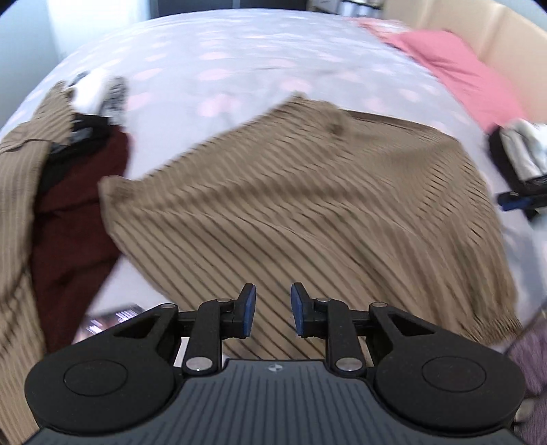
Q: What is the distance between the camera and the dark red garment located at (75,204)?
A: 22.6 cm.
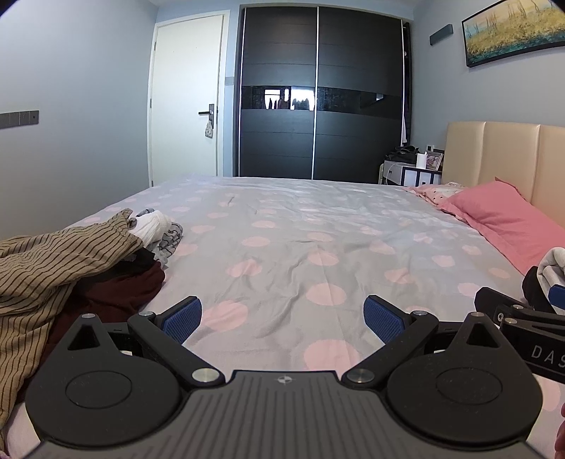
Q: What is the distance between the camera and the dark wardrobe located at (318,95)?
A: 226.6 cm.
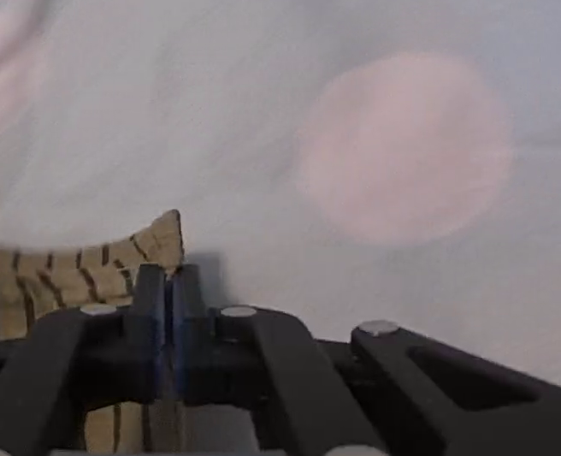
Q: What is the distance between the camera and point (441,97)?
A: 21.1 cm.
